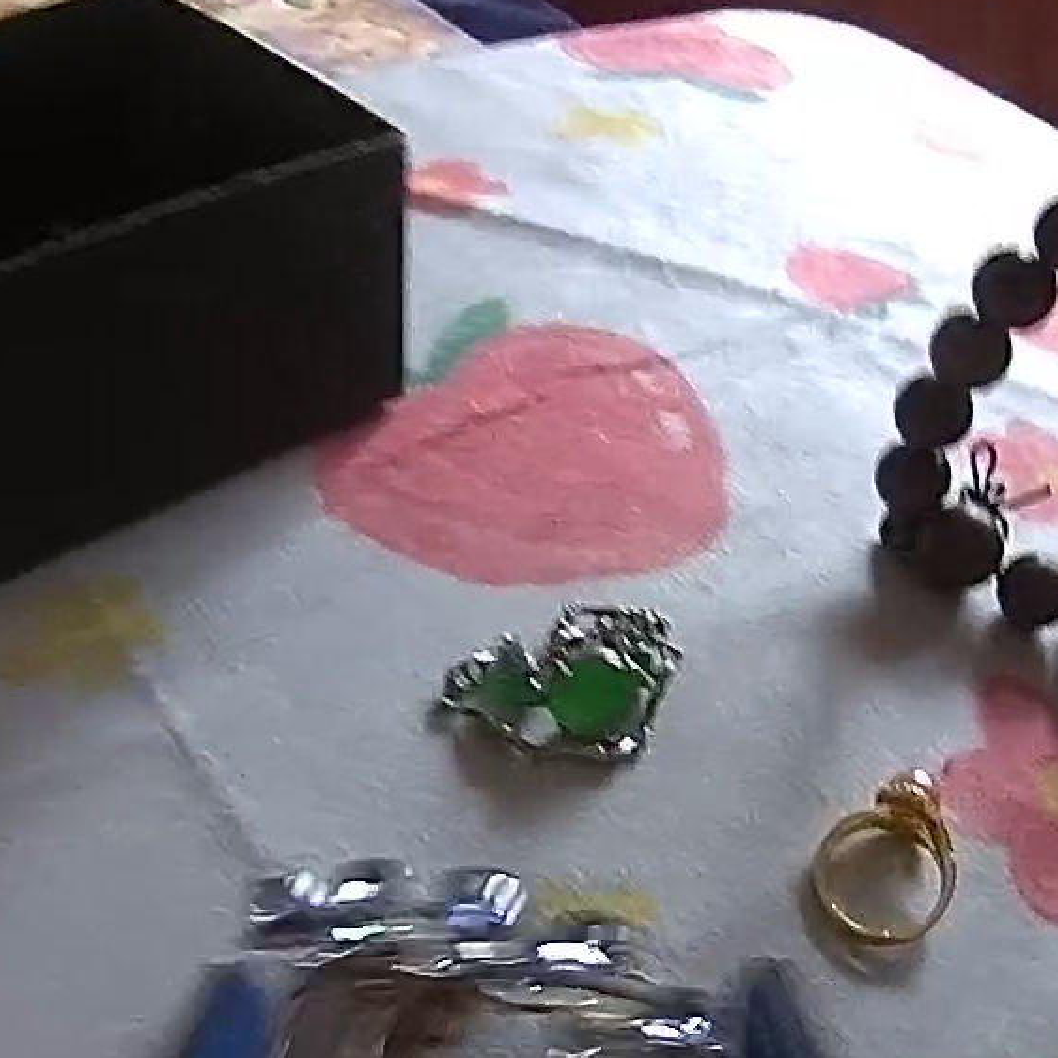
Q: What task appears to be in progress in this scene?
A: Sorting or picking up jewellery
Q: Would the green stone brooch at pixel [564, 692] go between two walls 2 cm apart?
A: Nope
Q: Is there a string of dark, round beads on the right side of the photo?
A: Yes, a string of dark, round beads is visible on the right side.
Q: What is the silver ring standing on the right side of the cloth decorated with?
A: The ring on the right is gold-coloured rather than silver, and it has a raised ornament at its top.
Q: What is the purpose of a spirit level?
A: A spirit level is used to check whether a surface is perfectly horizontal or vertical.
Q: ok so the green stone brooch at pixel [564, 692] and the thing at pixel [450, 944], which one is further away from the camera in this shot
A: The green stone brooch
